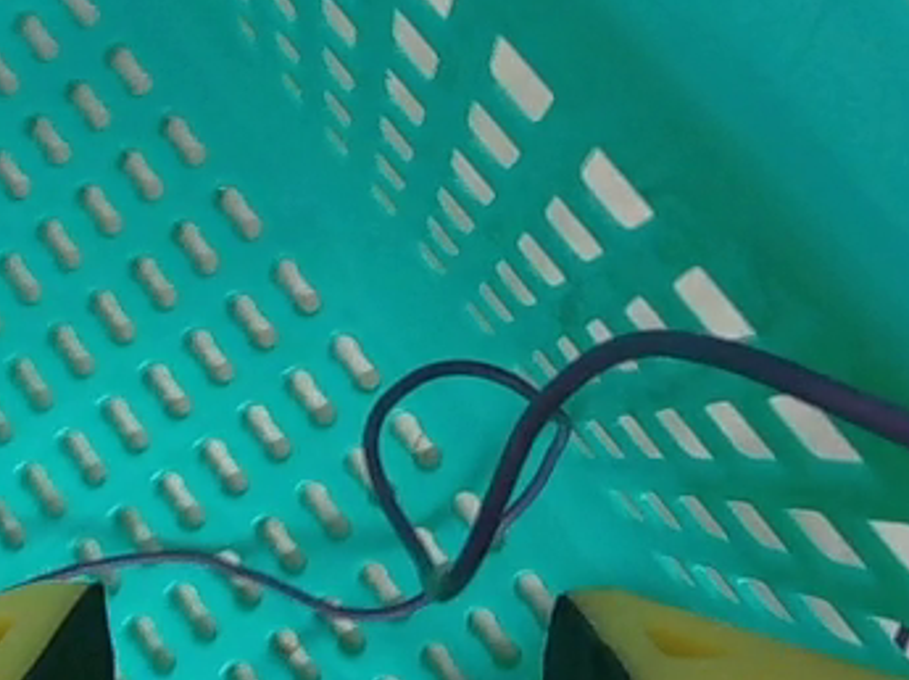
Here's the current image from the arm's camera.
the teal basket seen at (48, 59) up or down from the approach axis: up
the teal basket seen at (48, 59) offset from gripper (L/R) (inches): left by 2
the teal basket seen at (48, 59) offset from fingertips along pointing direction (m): 0.10
